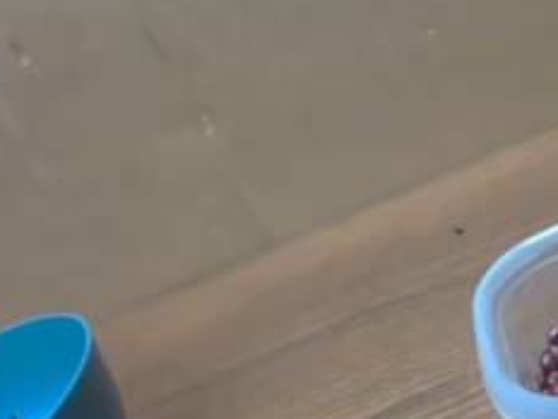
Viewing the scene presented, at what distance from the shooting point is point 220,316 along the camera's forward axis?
0.605 meters

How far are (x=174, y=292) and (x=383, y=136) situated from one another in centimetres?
22.5

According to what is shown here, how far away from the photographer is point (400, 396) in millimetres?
412

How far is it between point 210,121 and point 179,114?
0.025m

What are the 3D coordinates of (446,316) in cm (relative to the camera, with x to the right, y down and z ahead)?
(9.8, 6.3, 45.0)

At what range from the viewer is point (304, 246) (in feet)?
2.090

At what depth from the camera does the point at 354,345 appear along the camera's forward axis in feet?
1.564

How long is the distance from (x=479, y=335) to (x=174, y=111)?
393mm

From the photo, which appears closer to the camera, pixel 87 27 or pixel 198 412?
pixel 198 412

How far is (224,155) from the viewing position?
0.644 m

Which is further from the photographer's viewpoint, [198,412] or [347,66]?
[347,66]

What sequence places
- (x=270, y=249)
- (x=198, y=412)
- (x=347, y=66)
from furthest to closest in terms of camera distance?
(x=270, y=249) → (x=347, y=66) → (x=198, y=412)

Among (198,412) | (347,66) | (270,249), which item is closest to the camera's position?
(198,412)

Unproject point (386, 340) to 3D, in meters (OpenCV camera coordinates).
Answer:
(0.064, 0.078, 0.463)

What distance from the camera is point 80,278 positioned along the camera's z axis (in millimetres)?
707

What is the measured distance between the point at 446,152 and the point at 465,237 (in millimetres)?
117

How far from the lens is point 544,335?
33.1cm

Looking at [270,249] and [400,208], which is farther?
[270,249]

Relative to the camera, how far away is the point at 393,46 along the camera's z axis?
0.588m

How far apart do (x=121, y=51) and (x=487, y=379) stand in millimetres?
436

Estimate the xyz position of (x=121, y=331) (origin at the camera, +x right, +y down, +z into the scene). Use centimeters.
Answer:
(-12.5, 9.9, 67.7)

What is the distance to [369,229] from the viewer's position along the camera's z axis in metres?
0.601

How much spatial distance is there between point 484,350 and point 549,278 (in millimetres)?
63
